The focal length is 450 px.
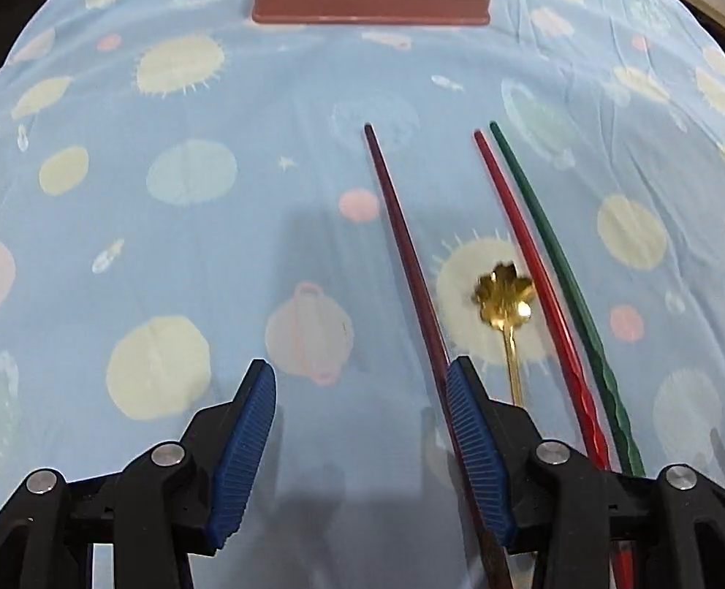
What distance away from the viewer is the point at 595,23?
317 millimetres

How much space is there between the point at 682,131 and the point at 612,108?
2.55 inches

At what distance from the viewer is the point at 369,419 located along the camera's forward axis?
0.162m

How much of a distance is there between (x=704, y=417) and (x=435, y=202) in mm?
172

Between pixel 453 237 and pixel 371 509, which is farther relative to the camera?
pixel 453 237

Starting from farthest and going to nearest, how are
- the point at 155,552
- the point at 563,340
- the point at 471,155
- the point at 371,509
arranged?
the point at 471,155
the point at 563,340
the point at 371,509
the point at 155,552

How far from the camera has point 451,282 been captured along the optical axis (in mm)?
191

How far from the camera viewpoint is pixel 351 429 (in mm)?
160

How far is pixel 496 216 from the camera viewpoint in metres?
0.210

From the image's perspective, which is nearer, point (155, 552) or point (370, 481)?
point (155, 552)

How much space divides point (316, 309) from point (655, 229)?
19.0 cm

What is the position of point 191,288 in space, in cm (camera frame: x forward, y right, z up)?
(18.3, -7.3, 0.2)

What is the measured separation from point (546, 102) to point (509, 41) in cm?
7.6

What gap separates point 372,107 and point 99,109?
0.172 metres

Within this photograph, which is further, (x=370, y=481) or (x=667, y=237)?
(x=667, y=237)

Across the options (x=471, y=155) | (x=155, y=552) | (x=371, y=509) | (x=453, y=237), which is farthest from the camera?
(x=471, y=155)

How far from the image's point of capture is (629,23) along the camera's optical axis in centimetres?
32.5

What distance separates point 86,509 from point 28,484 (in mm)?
13

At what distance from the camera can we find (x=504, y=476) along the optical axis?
3.03 inches

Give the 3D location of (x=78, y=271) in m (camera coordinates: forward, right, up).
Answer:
(0.180, -0.133, 0.008)

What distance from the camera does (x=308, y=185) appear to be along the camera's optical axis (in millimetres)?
212

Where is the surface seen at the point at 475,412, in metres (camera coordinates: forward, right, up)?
(0.098, 0.025, -0.027)

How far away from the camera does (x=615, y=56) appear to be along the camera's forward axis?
0.972 ft
